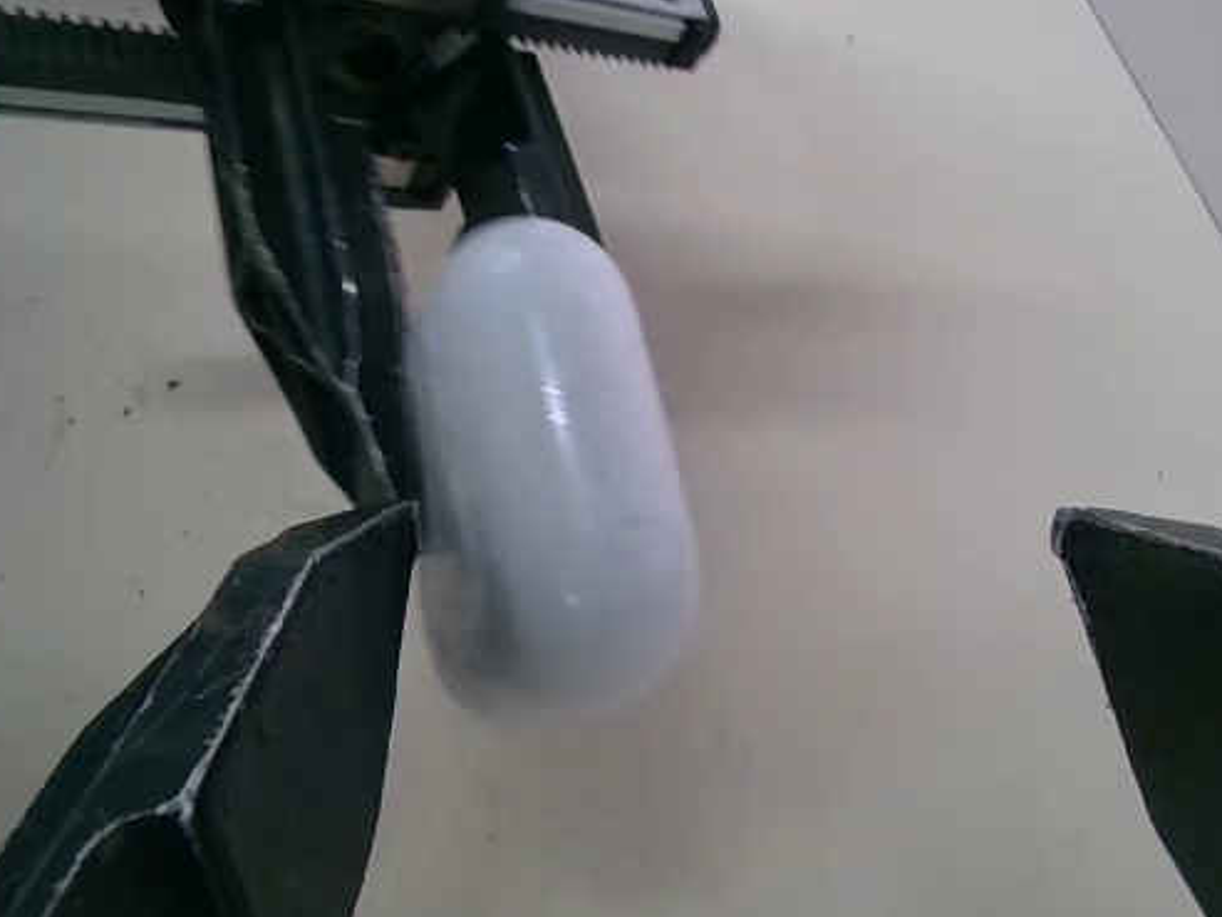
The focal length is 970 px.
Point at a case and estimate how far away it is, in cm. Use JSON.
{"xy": [551, 472], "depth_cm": 9.1}
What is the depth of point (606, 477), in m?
0.092
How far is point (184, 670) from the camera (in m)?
0.065
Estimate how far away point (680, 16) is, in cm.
15.1
